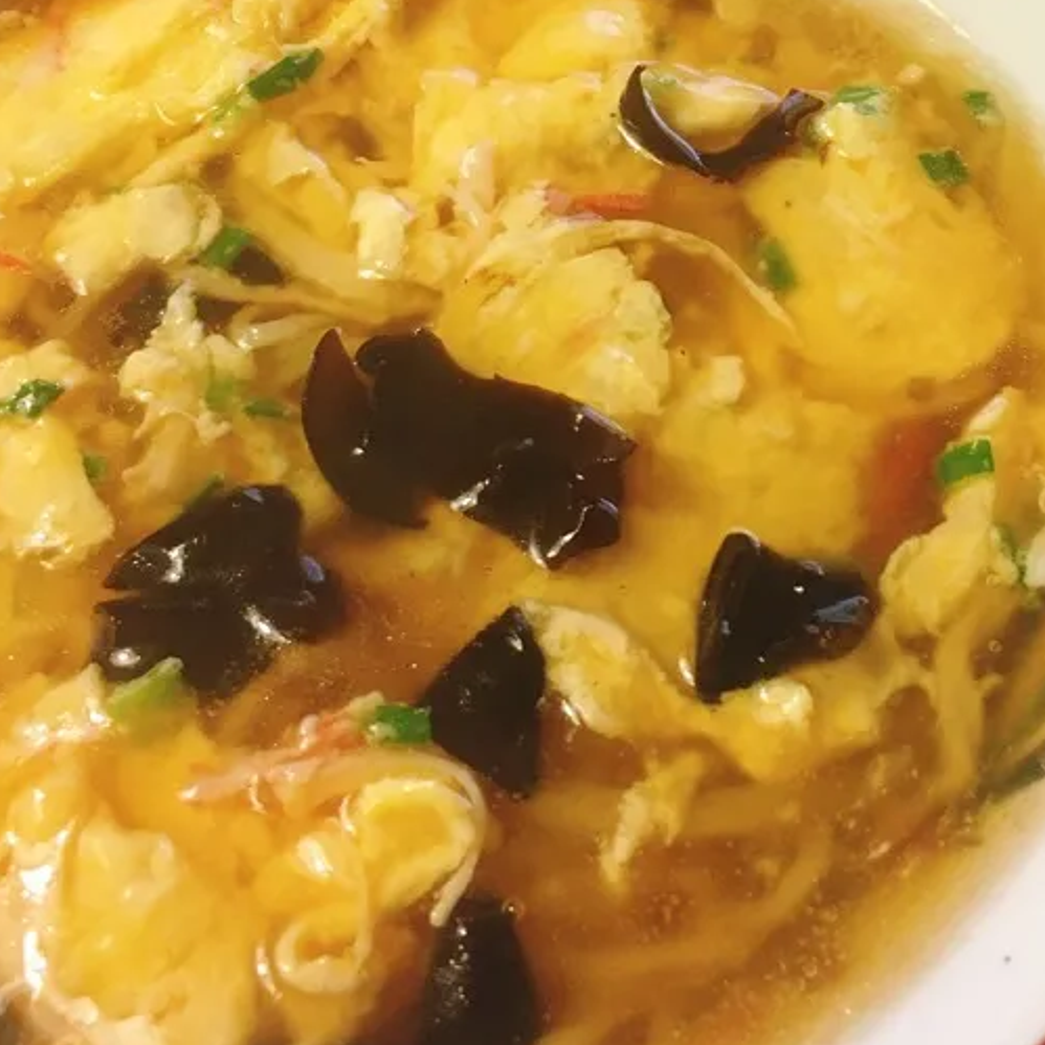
d_depth(point (390, 137), point (382, 606)): 5.3 centimetres.
d_depth(point (256, 216), the scrambled egg piece located at (731, 723)): 5.2 centimetres.
the sliced black fungus located at (468, 449) depth from viewpoint: 31.7 centimetres.
point (24, 468) depth estimate: 32.1 centimetres.
range the sliced black fungus located at (468, 449) to the scrambled egg piece located at (731, 723): 5.2 centimetres.
estimated 3D distance, point (382, 606) to point (390, 137): 8.6 centimetres.
